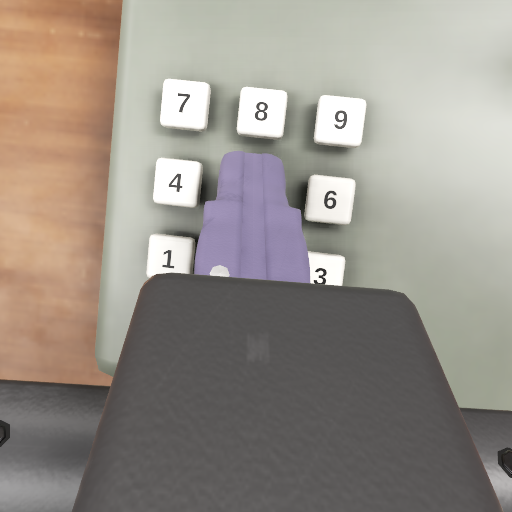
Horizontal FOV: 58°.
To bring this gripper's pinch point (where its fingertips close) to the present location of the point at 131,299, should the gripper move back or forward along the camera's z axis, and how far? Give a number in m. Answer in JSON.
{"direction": "forward", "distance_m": 0.027}

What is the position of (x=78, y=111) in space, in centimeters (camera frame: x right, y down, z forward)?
(-9.6, -7.8, 24.6)

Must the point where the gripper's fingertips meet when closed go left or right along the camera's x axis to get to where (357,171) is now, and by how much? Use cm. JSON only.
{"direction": "right", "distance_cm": 4.3}

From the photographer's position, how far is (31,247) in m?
0.255

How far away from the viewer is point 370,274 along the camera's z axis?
0.613ft

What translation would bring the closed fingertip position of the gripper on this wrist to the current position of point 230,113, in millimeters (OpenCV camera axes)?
(-8, -27, 17)

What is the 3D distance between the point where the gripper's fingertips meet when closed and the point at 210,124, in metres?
0.034

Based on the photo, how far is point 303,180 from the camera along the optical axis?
185mm

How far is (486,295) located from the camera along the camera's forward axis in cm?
18.5

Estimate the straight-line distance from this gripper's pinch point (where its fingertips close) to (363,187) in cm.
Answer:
4.8

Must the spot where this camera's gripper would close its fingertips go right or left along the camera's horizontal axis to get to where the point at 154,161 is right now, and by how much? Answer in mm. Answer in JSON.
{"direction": "left", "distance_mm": 40}

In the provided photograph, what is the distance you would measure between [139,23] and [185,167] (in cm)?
6.2

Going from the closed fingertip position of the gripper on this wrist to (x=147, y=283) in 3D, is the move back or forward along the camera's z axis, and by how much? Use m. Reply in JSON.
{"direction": "back", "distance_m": 0.116}

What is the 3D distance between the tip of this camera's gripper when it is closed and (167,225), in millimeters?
45

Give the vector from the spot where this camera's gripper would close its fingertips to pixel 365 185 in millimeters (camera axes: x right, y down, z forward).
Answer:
(46, 1, 18)

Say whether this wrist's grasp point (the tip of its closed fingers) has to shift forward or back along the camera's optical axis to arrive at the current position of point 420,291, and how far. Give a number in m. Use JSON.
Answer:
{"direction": "forward", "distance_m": 0.021}

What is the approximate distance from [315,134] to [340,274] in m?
0.055

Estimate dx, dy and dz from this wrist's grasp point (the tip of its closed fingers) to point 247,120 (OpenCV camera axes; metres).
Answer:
(-0.001, -0.022, 0.008)

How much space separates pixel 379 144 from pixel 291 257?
3.69 inches

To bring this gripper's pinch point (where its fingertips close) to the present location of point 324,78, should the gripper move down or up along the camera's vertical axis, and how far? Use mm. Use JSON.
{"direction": "up", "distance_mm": 40}
